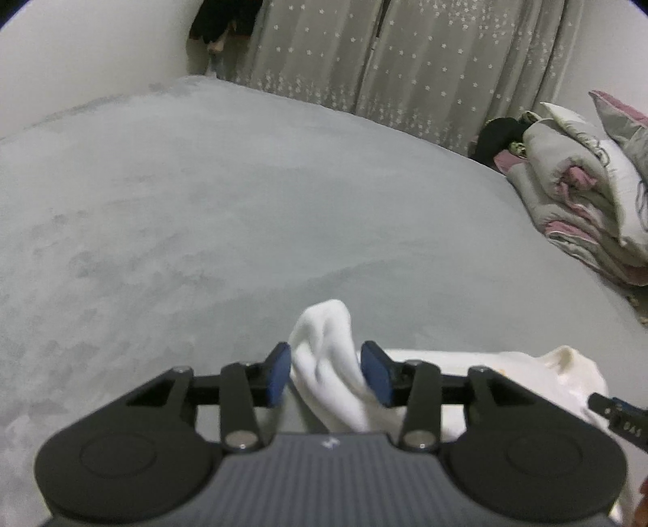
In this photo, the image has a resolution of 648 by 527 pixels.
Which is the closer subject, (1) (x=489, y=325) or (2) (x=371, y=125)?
(1) (x=489, y=325)

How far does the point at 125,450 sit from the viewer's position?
0.046 metres

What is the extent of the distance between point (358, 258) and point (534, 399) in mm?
265

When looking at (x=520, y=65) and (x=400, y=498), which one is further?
(x=520, y=65)

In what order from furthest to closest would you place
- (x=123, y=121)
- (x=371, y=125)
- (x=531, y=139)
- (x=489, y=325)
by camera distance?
1. (x=371, y=125)
2. (x=531, y=139)
3. (x=123, y=121)
4. (x=489, y=325)

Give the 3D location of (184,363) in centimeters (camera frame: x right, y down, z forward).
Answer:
(-9.7, 5.6, 17.8)

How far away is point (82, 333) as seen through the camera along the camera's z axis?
16.3 centimetres

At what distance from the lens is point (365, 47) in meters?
1.666

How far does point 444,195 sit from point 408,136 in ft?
2.076

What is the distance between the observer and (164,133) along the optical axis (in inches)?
19.79

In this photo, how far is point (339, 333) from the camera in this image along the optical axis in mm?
161

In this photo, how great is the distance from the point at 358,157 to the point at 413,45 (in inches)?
68.50

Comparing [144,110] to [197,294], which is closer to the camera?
[197,294]

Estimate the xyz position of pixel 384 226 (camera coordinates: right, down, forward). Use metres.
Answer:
(0.074, -0.071, 0.402)

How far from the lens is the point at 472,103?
173.2 centimetres

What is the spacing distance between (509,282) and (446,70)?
2.015 m

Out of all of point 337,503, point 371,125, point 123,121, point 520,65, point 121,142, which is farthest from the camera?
point 520,65

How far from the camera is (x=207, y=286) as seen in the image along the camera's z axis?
23.7 cm

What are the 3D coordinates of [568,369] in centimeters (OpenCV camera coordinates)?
(25.0, 9.5, 23.1)

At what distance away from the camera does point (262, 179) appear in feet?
1.378

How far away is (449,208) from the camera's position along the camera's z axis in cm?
54.2

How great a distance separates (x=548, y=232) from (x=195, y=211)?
2.643ft

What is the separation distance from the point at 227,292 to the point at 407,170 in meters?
0.564
